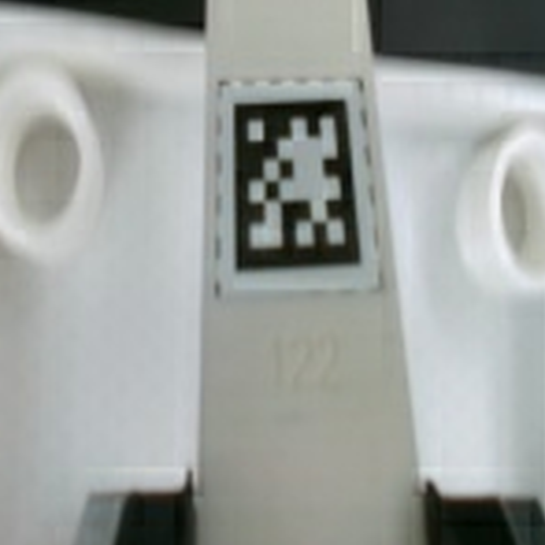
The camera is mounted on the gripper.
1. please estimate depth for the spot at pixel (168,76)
roughly 7.8 in
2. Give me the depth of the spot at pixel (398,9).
roughly 9.1 in
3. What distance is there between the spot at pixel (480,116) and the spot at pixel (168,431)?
roughly 5.1 in
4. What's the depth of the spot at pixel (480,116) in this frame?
roughly 8.6 in
